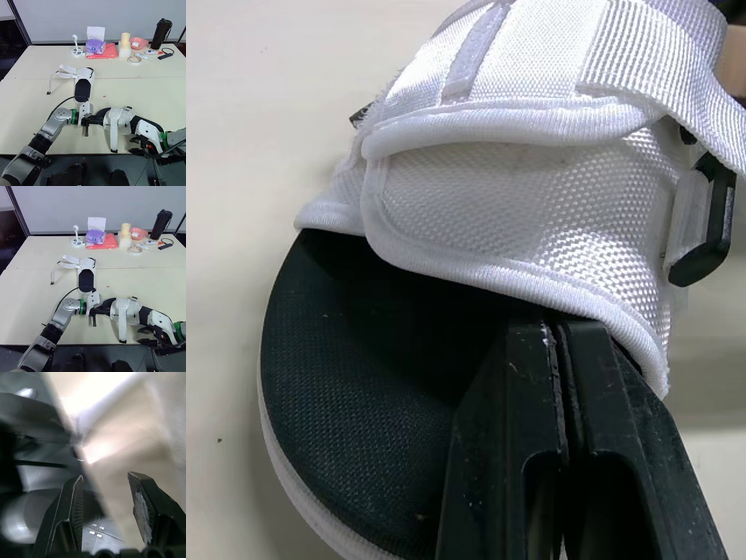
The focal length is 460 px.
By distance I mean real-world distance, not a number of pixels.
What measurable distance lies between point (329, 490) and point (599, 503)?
47 millimetres

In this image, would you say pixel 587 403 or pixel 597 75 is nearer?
pixel 587 403

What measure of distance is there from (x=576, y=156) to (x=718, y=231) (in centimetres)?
3.2

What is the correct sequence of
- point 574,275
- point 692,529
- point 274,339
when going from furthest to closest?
point 274,339
point 574,275
point 692,529

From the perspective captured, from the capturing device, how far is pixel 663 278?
3.78 inches

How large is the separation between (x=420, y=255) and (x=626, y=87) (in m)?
0.050

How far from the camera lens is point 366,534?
7.9cm

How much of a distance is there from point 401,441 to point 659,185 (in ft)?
0.246

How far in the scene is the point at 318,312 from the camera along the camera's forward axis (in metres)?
0.113

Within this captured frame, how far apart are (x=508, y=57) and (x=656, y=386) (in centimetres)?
7.2

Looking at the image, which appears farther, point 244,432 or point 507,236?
point 244,432

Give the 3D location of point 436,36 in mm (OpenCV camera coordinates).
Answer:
(-7, -61, 117)

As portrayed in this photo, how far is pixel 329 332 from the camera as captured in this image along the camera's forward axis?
108 millimetres

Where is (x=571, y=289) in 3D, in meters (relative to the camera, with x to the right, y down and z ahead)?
(0.018, 0.002, 0.078)

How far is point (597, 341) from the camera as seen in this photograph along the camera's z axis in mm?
69

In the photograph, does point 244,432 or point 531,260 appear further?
point 244,432

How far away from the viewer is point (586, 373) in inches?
2.51

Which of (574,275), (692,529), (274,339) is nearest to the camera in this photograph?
(692,529)

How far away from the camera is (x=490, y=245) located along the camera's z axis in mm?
84

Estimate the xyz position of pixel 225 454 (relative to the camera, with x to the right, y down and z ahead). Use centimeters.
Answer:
(-5.3, 3.8, 10.6)

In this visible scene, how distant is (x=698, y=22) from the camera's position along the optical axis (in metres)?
0.097

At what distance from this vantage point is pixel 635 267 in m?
0.089

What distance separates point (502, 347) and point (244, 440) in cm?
7.2
